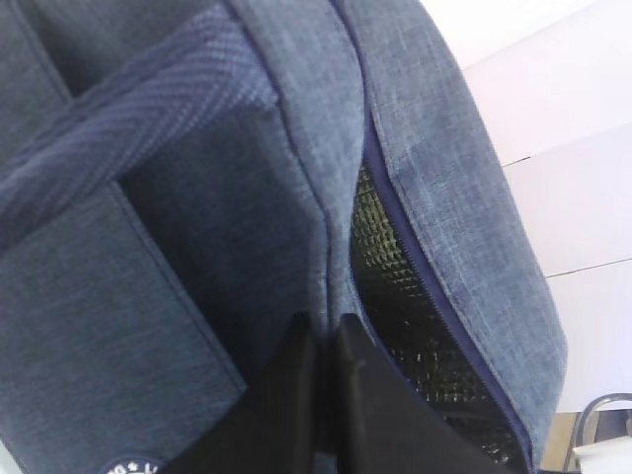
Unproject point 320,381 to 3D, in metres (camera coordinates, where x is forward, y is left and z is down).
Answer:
(0.097, -0.001, 0.032)

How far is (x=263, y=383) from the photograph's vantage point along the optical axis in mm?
85

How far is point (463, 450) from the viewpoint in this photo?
66mm

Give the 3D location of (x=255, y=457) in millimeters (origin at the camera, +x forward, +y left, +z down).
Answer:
(64, 8, 31)

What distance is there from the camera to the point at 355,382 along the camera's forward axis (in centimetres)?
8.5

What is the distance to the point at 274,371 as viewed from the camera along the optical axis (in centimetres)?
8.9

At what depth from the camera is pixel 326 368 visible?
99 mm

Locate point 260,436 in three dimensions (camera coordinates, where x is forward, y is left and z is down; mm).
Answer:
(69, 8, 31)

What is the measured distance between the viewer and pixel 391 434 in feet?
0.229

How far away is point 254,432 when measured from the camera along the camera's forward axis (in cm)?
7.1

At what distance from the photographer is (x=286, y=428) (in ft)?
0.234

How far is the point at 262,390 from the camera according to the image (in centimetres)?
8.3
